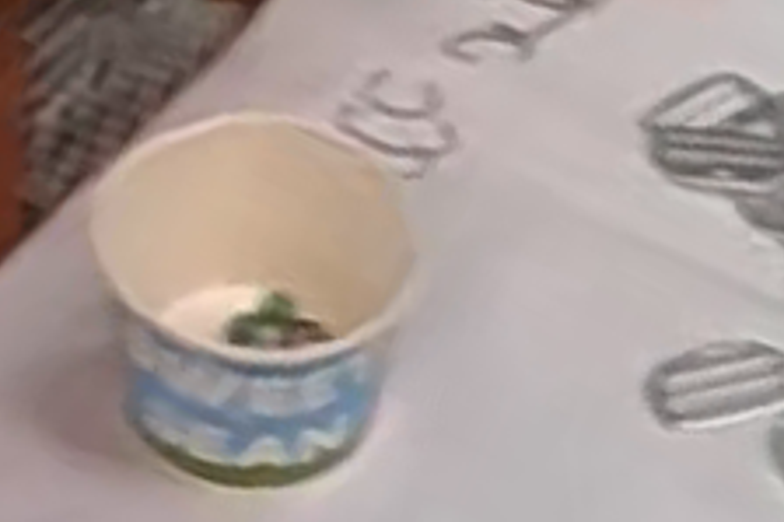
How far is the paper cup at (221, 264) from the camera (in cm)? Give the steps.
Edges: (250, 112), (250, 488)
True span ~ 11.1 cm
Span in the image = 488 - 112 = 376 px
Focal length ~ 2140 px
Depth = focal length * true span / span in the image = 2140 * 11.1 / 376 = 63.2 cm
